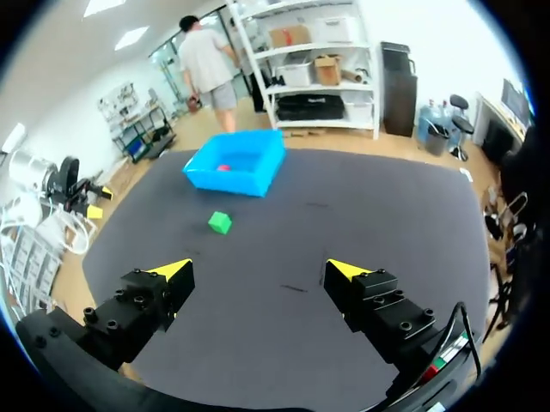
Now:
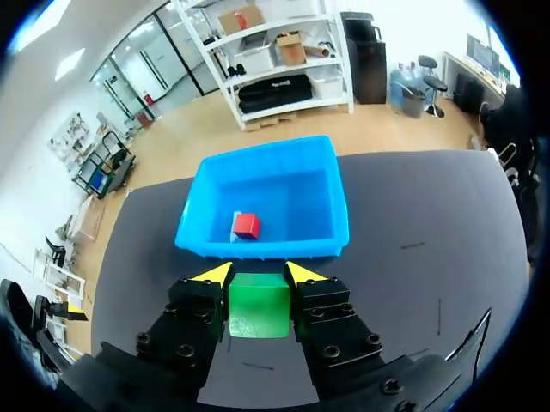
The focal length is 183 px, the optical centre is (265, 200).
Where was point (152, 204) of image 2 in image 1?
[179, 162]
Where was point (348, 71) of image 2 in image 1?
[378, 99]
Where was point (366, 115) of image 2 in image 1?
[389, 144]
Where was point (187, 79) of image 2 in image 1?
[239, 78]
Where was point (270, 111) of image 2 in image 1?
[302, 122]
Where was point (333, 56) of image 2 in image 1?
[365, 82]
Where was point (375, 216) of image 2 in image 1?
[300, 184]
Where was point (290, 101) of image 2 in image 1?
[322, 118]
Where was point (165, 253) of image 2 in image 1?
[176, 188]
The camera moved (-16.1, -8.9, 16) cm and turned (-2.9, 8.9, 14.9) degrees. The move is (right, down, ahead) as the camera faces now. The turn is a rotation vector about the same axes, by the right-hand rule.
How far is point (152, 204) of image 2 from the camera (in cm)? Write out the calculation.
Match in image 1: (179, 162)
Lens distortion: too large to triangulate
Depth ≈ 42.5 cm
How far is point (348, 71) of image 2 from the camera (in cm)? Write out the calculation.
Match in image 1: (378, 99)
Lens distortion: too large to triangulate
Depth ≈ 112.4 cm
